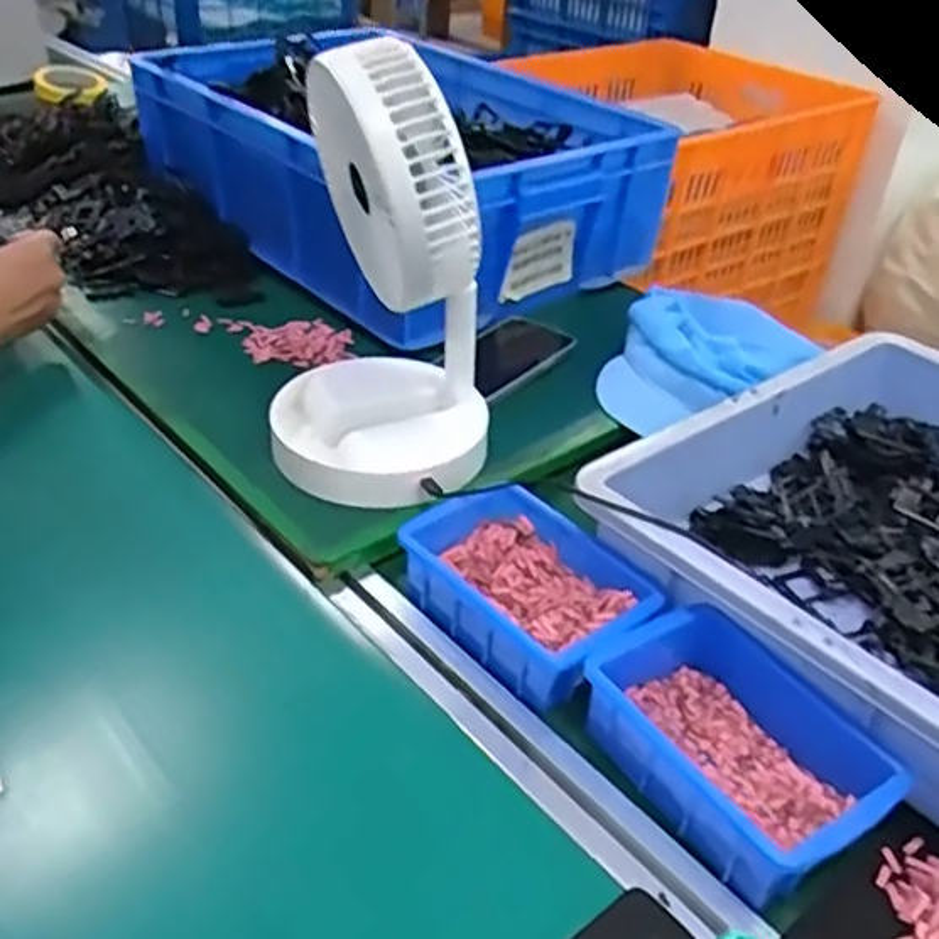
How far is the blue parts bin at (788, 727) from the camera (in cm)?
48.9
